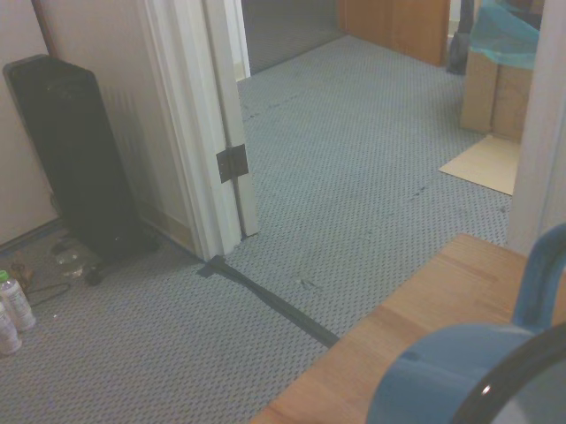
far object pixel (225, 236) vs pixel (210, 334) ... Pixel (225, 236)
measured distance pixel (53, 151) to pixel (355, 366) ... 1.4 metres
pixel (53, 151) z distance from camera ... 1.6 metres
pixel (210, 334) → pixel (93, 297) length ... 0.4 metres
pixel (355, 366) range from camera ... 0.4 metres
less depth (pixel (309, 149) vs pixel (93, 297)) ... Pixel (93, 297)
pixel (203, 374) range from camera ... 1.4 metres
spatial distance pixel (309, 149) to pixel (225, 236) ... 0.7 metres
